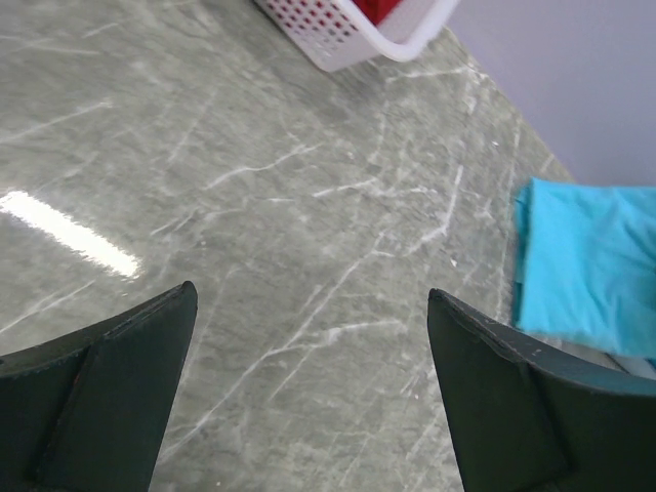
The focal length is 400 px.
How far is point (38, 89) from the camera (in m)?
0.273
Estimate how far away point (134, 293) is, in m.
0.287
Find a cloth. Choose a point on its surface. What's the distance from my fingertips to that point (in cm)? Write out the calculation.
Where the fingertips would meet: at (310, 296), depth ≈ 14.9 cm
Cloth: at (586, 246), depth ≈ 55.0 cm
Forward = object depth - fingertip depth = 55.0 - 14.9 = 40.1 cm
Right of the fingertips ≈ 36.6 cm
Down from the fingertips ≈ -2.1 cm
Total distance = sqrt(forward^2 + right^2 + down^2) = sqrt(40.1^2 + 36.6^2 + (-2.1)^2) = 54.3 cm
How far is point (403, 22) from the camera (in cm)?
37.1
